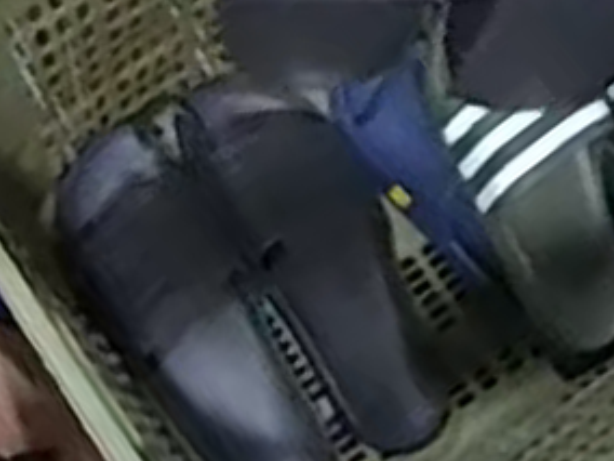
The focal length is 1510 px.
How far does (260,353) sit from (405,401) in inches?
4.22

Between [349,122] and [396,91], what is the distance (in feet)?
0.132

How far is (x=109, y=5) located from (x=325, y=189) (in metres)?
0.212

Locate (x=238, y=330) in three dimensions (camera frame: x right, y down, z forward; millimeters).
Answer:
(-47, 69, 1050)

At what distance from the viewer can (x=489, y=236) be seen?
1.024 metres

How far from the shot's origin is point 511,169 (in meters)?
0.995

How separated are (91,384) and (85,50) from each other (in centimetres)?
24.0

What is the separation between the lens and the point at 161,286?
99.3cm

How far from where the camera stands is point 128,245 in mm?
988

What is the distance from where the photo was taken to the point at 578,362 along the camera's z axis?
1.062 metres

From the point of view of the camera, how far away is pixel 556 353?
106.6 centimetres

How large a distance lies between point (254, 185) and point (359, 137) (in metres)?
0.096

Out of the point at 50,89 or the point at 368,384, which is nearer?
the point at 50,89

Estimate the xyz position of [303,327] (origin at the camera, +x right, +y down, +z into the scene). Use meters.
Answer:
(-0.003, 0.067, 1.059)

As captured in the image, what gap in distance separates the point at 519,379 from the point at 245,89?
283mm

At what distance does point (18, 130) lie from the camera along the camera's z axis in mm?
947

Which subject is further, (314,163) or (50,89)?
(314,163)

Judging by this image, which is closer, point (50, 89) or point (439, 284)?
point (50, 89)

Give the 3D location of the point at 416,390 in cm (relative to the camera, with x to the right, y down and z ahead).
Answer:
(7.5, 11.1, 107.0)

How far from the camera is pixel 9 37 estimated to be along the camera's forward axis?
0.853 metres

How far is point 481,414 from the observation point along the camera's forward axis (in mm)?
1088
